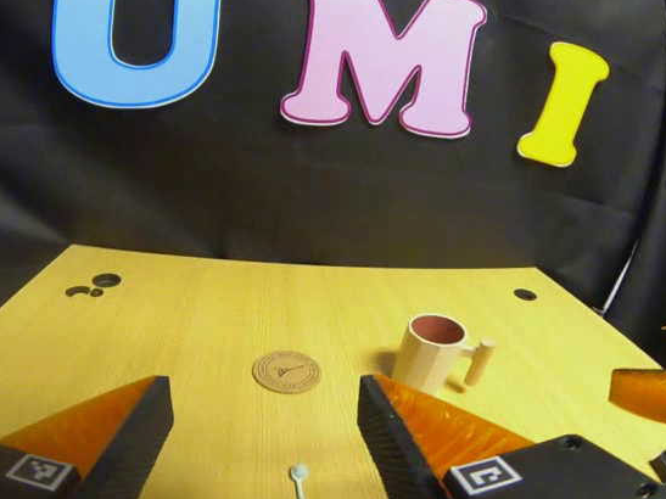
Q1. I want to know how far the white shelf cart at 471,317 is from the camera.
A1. Not found

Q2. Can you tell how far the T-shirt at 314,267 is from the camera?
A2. Not in the image

Q3. Could you tell me how far apart the spot at pixel 225,198 and the desk at 224,309 really are?
A3. 9.2 inches

